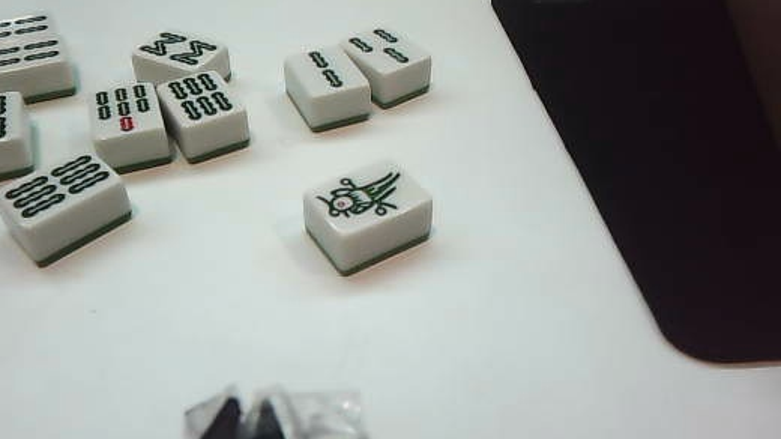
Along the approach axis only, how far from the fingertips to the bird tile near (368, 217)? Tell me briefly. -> Looks like 15.2 cm.
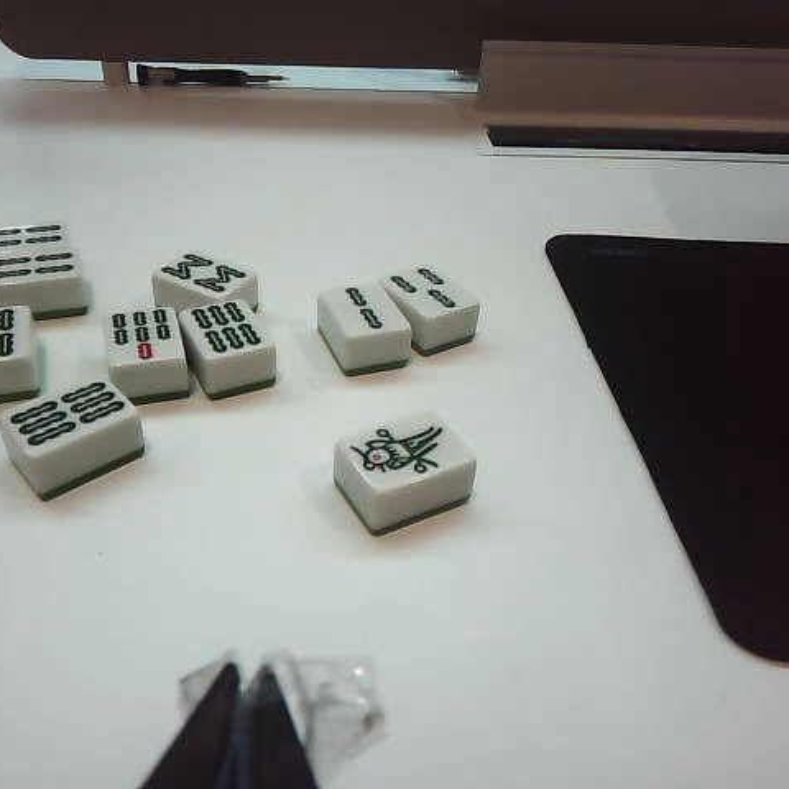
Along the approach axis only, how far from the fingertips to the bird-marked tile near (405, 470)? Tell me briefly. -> Looks like 15.2 cm.
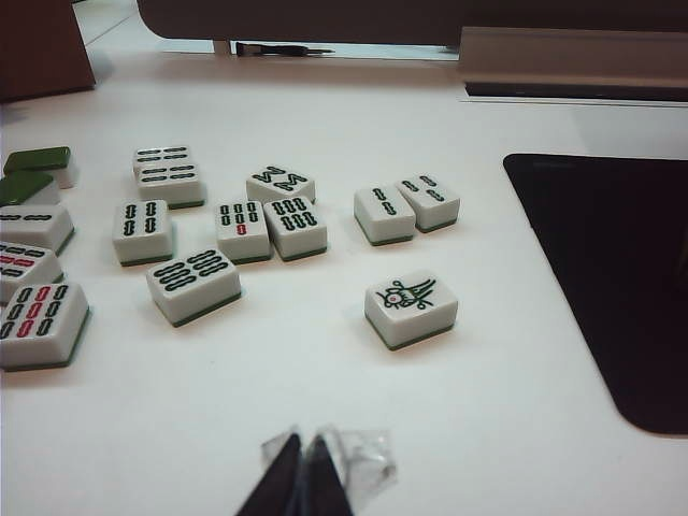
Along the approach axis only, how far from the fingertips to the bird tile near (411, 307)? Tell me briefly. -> Looks like 15.2 cm.
